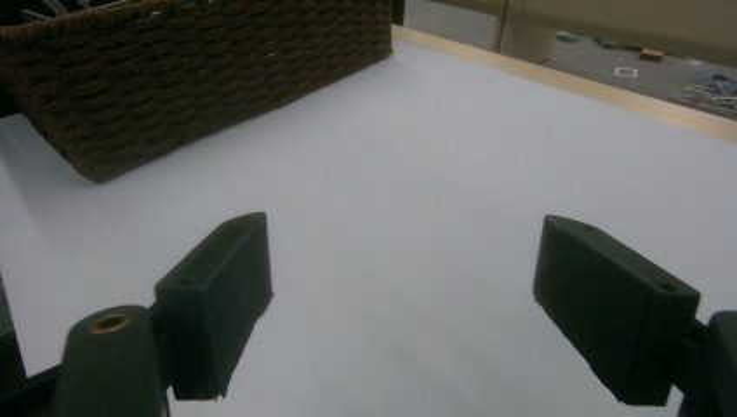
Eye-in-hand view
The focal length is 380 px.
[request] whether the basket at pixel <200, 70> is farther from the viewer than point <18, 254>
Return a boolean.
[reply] true
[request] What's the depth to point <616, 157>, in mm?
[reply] 320 millimetres
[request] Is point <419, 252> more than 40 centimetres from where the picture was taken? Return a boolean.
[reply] false
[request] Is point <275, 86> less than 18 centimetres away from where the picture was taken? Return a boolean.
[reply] false
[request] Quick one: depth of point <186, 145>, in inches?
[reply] 14.1 inches
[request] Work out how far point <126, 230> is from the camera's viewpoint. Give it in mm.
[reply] 278 millimetres
